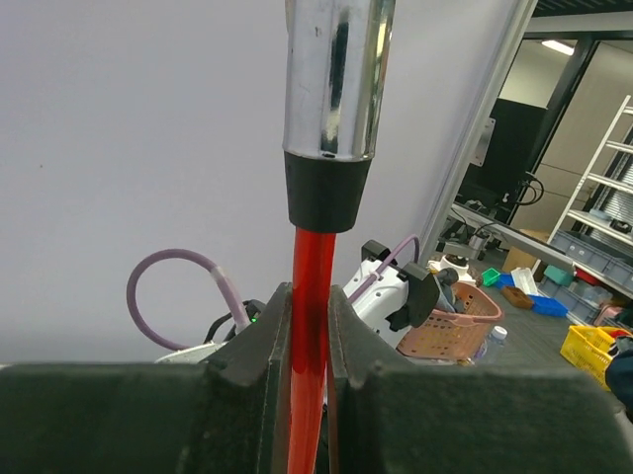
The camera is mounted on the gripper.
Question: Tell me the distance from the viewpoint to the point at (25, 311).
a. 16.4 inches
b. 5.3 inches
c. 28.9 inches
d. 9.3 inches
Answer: c.

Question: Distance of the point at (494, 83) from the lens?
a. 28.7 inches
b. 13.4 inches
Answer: a.

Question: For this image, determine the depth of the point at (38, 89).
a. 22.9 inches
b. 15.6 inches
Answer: a.

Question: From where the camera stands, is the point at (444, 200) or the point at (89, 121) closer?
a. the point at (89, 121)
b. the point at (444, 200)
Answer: a.

